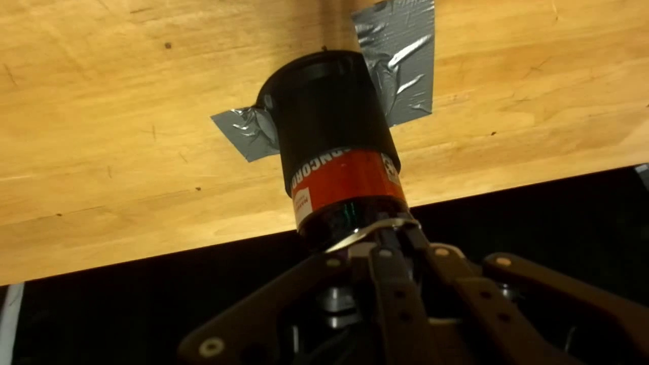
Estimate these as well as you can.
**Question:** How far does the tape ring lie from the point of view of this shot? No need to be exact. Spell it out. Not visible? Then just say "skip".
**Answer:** skip

